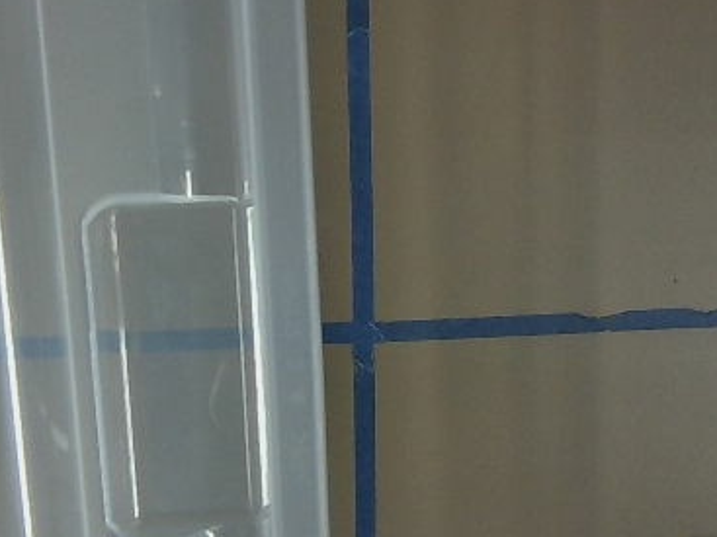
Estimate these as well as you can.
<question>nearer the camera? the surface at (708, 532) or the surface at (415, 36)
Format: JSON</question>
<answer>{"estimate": "surface at (415, 36)"}</answer>
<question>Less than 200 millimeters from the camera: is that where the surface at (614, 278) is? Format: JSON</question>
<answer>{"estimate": false}</answer>
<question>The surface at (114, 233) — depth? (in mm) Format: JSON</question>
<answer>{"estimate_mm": 399}</answer>
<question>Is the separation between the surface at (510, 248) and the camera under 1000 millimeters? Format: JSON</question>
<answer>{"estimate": true}</answer>
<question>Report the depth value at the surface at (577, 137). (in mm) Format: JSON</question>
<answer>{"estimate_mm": 417}</answer>
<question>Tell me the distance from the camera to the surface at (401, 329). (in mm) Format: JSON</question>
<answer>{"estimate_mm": 424}</answer>
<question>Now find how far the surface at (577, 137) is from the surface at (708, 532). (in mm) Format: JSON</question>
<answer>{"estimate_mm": 212}</answer>
